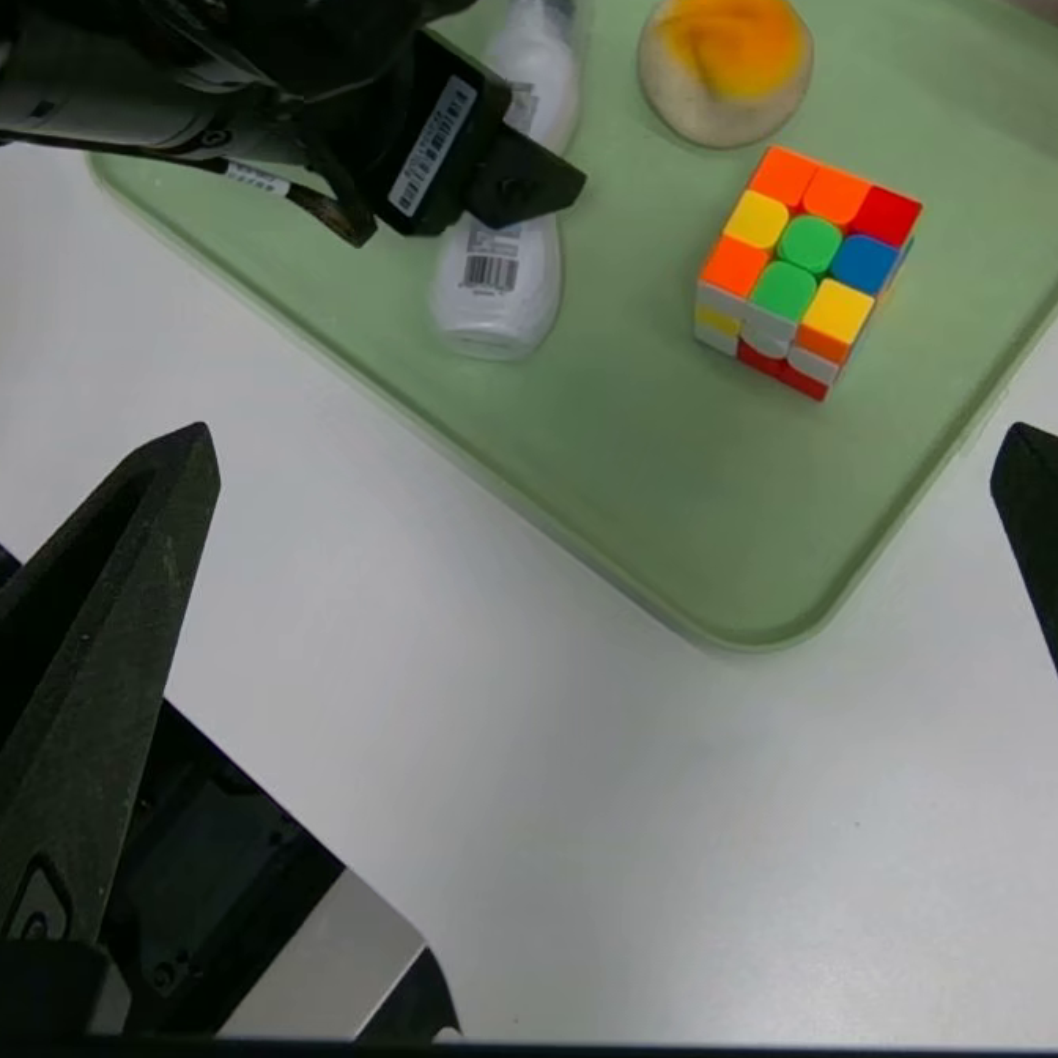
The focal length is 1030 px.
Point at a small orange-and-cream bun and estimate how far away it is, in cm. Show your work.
Location: (726, 44)
Endpoints: (665, 0), (786, 121)
Apparent size = √((786 − 665)² + (121 − 0)²) = 171 px
True size ≈ 6.5 cm
Depth = focal length × true size ÷ apparent size = 1030 × 6.5 ÷ 171 = 39.2 cm
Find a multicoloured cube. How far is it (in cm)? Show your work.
Location: (816, 233)
Endpoints: (753, 366), (848, 175)
Apparent size = √((848 − 753)² + (366 − 175)²) = 213 px
True size ≈ 7.2 cm
Depth = focal length × true size ÷ apparent size = 1030 × 7.2 ÷ 213 = 34.8 cm
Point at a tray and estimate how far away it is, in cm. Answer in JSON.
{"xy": [726, 490], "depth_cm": 37.8}
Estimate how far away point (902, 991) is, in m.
0.333
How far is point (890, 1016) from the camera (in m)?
0.332
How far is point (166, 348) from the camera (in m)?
0.431
